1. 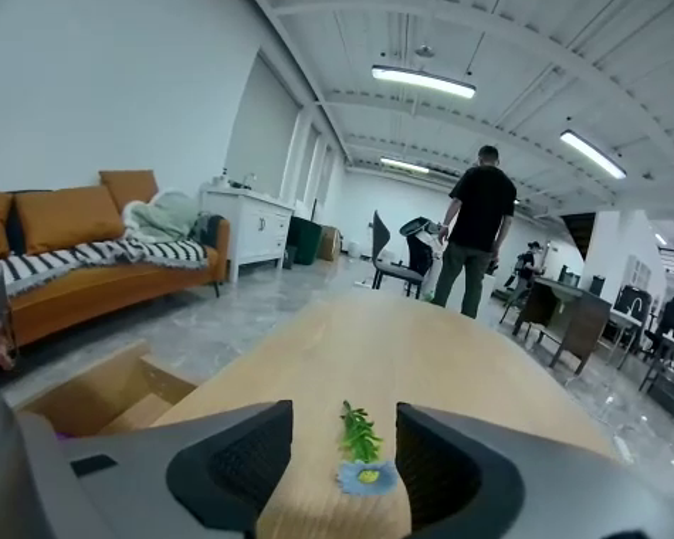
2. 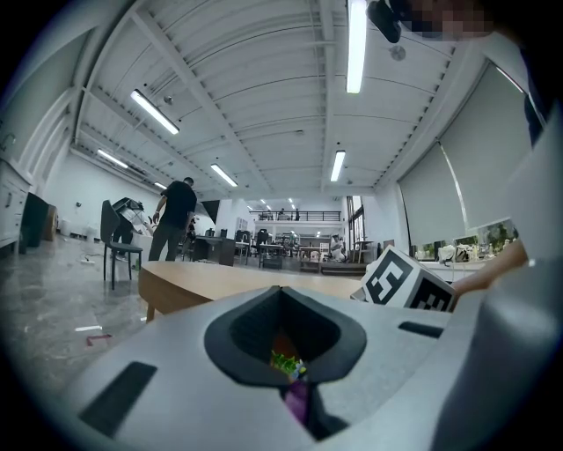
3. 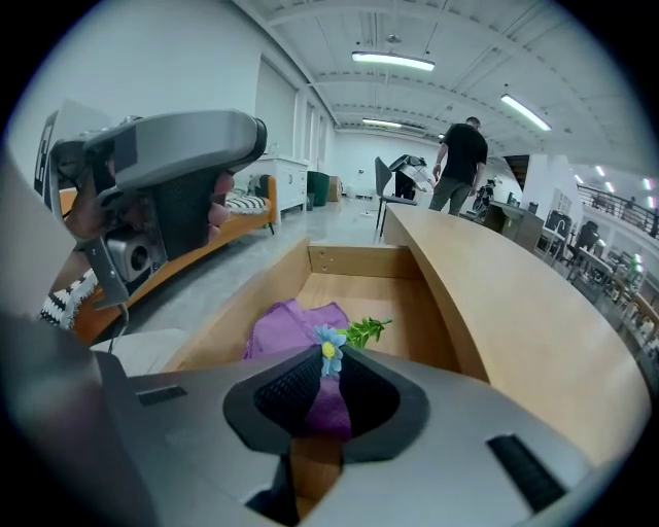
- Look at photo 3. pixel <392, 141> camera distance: 430 centimetres
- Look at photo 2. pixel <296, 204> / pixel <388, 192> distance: 303 centimetres
